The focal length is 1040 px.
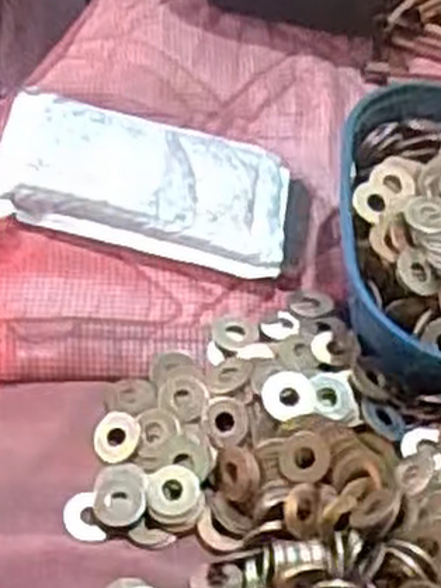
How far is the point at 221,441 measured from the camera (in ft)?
1.658

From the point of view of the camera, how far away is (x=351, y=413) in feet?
1.640

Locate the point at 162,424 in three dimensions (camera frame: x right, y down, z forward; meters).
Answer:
(-0.029, 0.064, 0.508)

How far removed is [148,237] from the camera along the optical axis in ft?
1.820

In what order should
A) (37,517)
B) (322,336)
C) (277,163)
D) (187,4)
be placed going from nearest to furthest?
(37,517)
(322,336)
(277,163)
(187,4)

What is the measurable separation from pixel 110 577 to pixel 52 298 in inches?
5.77

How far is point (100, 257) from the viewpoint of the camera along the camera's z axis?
55.4 centimetres

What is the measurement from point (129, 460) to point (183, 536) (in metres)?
0.046

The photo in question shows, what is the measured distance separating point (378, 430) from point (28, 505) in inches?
6.68

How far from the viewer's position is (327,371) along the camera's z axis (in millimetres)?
515

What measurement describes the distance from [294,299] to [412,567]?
0.168 metres

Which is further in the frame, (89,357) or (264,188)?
(264,188)

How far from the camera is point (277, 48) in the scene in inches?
26.38

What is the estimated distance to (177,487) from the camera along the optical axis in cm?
48.8

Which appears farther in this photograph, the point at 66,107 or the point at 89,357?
the point at 66,107

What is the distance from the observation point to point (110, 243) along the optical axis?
557 millimetres

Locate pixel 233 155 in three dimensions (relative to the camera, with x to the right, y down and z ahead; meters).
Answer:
(0.008, -0.081, 0.605)

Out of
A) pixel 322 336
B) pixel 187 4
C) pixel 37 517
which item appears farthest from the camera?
pixel 187 4

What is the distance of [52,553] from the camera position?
472 millimetres

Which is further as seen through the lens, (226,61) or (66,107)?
(226,61)

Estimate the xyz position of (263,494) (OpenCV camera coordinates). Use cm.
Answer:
(2.0, 9.4, 48.4)

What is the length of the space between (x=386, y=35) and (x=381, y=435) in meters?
0.311

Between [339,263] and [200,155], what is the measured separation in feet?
0.331
